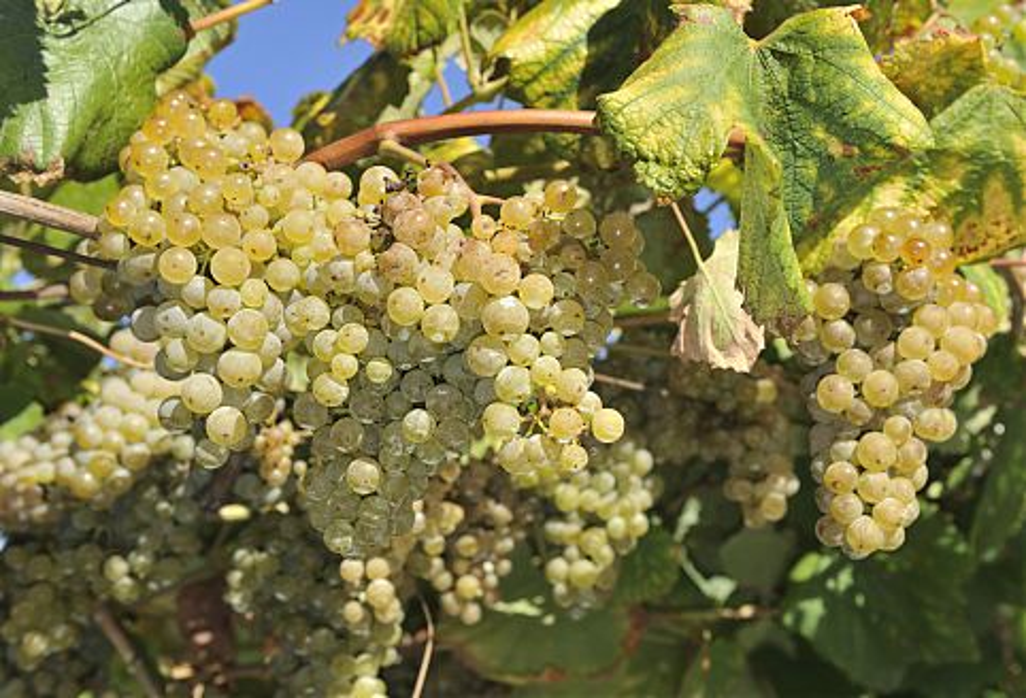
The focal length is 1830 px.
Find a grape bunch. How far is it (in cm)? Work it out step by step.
Pixel: (358, 311)
Edges: (86, 243), (618, 413)
Size in the image = sqrt((618 - 86)^2 + (413 - 243)^2) = 559 px
True size: about 18.4 cm
Depth = focal length * true size / size in the image = 1830 * 18.4 / 559 = 60.2 cm
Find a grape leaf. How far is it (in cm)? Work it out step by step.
Pixel: (782, 124)
Edges: (599, 98), (922, 145)
Size in the image = sqrt((922 - 599)^2 + (145 - 98)^2) = 326 px
True size: about 11.1 cm
Depth = focal length * true size / size in the image = 1830 * 11.1 / 326 = 62.3 cm
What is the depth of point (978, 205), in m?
0.700
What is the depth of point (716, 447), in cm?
85.0
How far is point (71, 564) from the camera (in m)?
0.817
